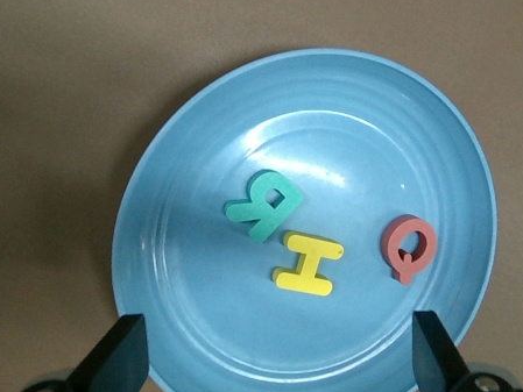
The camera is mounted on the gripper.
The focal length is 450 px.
**Fingertips: closer than 40 mm to the blue plate located at [204, 340]?**
no

